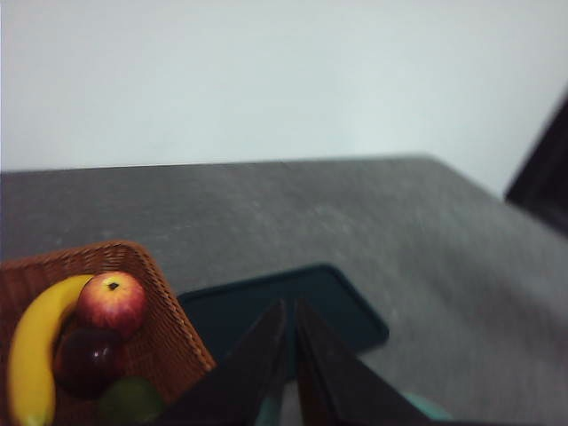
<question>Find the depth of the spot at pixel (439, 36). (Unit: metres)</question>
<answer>0.969 m.</answer>
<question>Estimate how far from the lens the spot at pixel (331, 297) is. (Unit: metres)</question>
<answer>0.603 m.</answer>
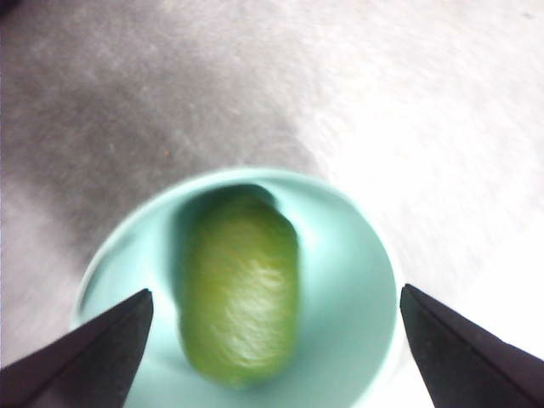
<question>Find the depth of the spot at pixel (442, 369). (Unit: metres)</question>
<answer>0.097 m.</answer>
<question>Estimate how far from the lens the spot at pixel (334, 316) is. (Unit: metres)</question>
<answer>0.177 m.</answer>
